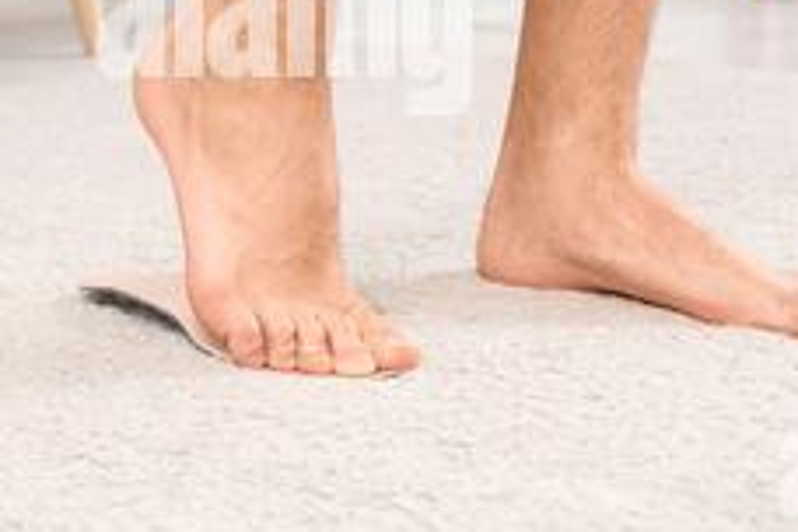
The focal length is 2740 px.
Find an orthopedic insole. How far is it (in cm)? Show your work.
Pixel: (162, 306)
Opposite edges: (89, 281), (390, 379)
Size in the image = sqrt((390 - 89)**2 + (379 - 281)**2) = 317 px
Real size ~ 20.9 cm
Depth = focal length * real size / size in the image = 2740 * 20.9 / 317 = 180.6 cm
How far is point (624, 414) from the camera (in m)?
1.638
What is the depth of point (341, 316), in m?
1.736
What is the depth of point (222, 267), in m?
1.747
